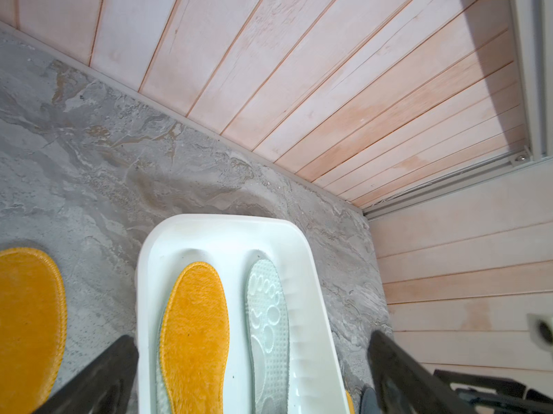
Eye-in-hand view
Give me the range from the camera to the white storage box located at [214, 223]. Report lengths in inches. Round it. 10 in
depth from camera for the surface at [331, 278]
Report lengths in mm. 495 mm
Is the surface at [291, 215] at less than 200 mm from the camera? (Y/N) N
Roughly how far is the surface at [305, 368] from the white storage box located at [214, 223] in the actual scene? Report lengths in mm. 238 mm
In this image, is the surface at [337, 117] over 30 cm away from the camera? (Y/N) Y
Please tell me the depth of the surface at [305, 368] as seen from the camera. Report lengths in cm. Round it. 33 cm
